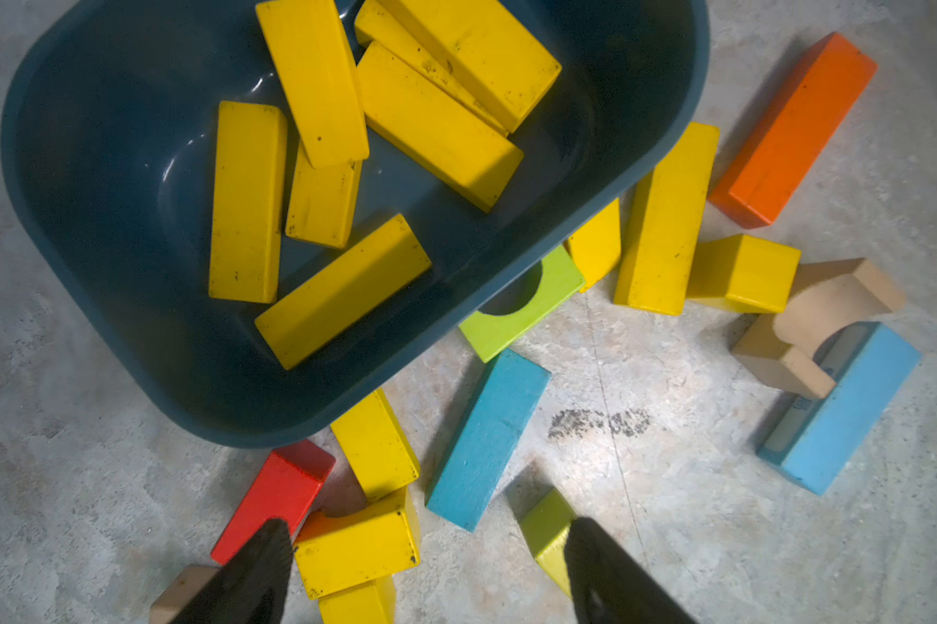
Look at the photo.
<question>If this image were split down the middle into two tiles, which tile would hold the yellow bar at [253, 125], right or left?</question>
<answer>left</answer>
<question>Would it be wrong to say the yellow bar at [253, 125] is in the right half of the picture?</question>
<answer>yes</answer>
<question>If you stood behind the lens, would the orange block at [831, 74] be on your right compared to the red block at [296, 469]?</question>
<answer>yes</answer>
